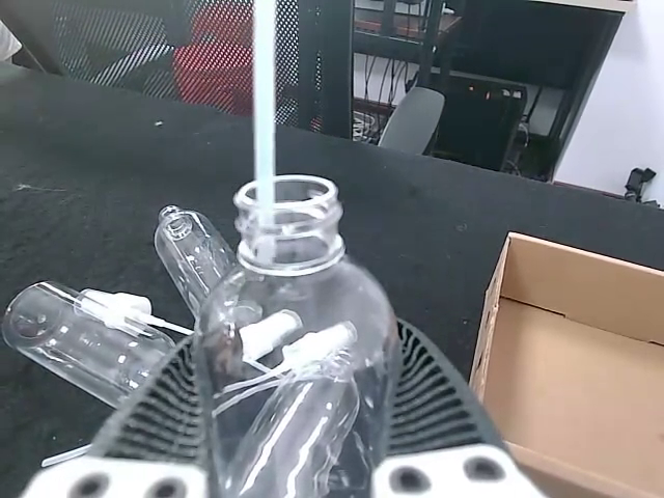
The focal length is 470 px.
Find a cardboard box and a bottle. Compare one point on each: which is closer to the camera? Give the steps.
Cardboard box: pixel (568, 374), depth ≈ 29.7 cm
Bottle: pixel (88, 342), depth ≈ 26.4 cm
Depths: 26.4 < 29.7
Closer to the camera: bottle
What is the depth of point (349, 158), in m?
0.482
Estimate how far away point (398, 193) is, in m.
0.435
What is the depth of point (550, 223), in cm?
40.2
